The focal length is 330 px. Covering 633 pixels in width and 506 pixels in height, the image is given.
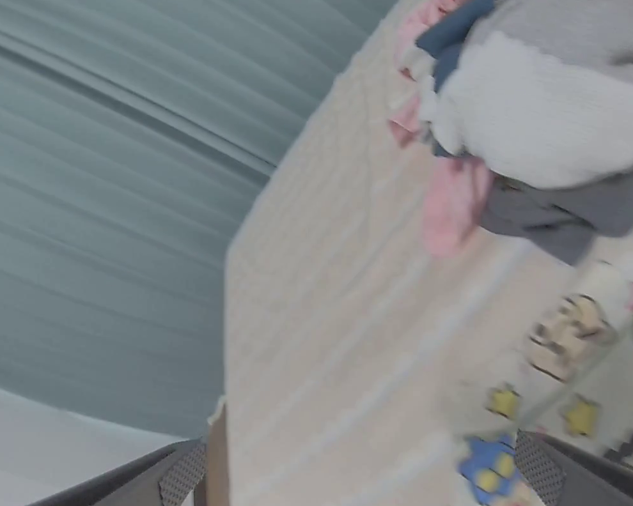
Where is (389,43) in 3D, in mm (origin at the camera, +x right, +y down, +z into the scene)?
(151, -465, 654)

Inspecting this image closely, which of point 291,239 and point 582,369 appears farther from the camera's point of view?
point 291,239

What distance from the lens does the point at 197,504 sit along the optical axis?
1.51m

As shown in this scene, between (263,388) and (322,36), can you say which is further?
(322,36)

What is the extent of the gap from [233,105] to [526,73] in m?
1.09

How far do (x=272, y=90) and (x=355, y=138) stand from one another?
66.4cm

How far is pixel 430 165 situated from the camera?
0.35 metres

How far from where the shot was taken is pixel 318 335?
16.26 inches

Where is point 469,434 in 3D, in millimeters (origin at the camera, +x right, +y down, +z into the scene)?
(101, 122, 188)

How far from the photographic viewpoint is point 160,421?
5.499 feet

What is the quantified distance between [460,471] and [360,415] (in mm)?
128

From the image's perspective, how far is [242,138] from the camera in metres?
1.14

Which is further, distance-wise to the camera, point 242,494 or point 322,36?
point 322,36

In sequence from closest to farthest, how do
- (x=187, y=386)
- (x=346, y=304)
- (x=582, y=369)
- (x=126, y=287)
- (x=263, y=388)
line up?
(x=582, y=369) < (x=346, y=304) < (x=263, y=388) < (x=126, y=287) < (x=187, y=386)

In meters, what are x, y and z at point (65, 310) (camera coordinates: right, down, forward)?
(-1.117, 0.234, 1.269)

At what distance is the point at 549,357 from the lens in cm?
16.3

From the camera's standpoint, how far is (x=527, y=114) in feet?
0.52

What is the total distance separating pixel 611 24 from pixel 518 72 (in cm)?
7.0

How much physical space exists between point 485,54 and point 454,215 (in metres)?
0.14

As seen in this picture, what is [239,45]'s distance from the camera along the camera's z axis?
99.8cm

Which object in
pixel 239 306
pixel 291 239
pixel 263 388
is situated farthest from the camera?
pixel 239 306

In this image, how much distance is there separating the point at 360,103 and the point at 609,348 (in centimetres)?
61.7

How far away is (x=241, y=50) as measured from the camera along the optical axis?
3.306 feet
